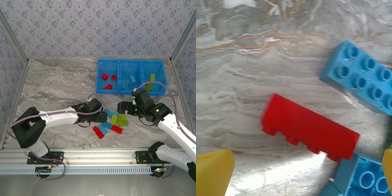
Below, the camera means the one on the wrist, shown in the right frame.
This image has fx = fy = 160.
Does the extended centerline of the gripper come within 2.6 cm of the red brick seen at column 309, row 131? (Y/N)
Y.
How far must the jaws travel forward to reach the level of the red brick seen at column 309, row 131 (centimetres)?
It's 1.1 cm.
